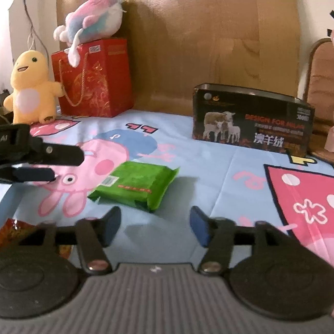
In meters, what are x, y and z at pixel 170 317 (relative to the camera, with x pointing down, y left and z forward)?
(0.037, -0.002, 0.037)

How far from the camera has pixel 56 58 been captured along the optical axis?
394mm

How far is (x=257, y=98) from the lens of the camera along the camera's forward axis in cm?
24.0

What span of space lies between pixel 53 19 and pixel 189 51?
56.8 cm

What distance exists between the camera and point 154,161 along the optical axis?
0.810 ft

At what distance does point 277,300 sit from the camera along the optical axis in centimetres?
3.7

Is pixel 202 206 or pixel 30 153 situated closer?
pixel 30 153

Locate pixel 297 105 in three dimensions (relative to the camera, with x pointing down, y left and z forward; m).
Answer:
(-0.088, -0.193, 0.221)

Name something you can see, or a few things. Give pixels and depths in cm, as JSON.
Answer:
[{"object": "red-orange crinkled foil packet", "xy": [14, 232], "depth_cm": 13.3}]

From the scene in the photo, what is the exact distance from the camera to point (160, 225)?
0.16 metres

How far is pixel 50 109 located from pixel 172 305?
1.730ft

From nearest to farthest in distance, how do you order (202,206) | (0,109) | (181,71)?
(202,206)
(181,71)
(0,109)

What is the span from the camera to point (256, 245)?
6.8 centimetres

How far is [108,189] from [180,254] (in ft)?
0.30

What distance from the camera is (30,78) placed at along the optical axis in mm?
346

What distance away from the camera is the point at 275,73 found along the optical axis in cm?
31.9

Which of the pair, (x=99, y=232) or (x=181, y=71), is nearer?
(x=99, y=232)

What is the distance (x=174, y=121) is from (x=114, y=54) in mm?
217
